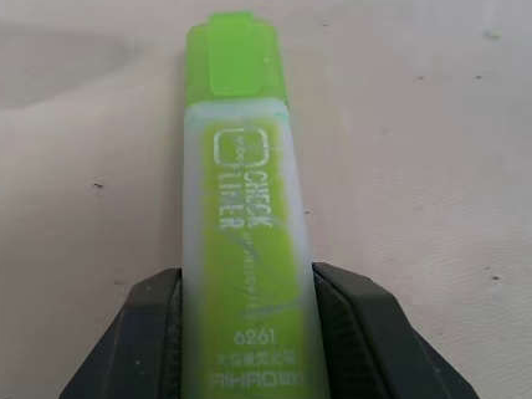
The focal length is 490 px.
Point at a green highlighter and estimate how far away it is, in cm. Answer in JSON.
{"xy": [249, 257], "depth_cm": 8.7}
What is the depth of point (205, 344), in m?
0.080
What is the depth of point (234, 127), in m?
0.106
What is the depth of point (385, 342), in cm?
6.5
